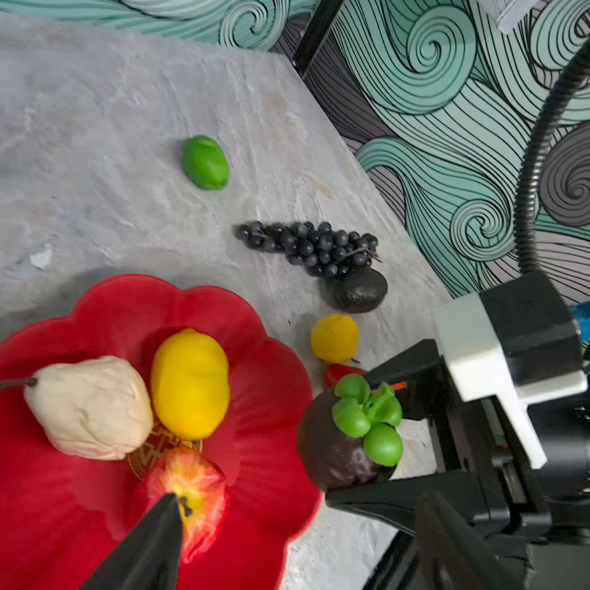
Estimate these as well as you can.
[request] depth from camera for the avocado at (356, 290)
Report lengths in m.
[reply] 0.444 metres from the camera.
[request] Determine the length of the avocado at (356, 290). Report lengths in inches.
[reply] close to 3.0 inches
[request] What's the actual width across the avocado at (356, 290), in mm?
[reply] Probably around 51 millimetres.
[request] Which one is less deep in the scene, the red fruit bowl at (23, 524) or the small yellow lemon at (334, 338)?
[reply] That's the red fruit bowl.
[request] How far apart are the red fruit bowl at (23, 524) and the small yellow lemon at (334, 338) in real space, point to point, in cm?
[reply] 28.9 centimetres
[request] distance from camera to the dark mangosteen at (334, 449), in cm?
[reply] Roughly 18.9 centimetres from the viewpoint.
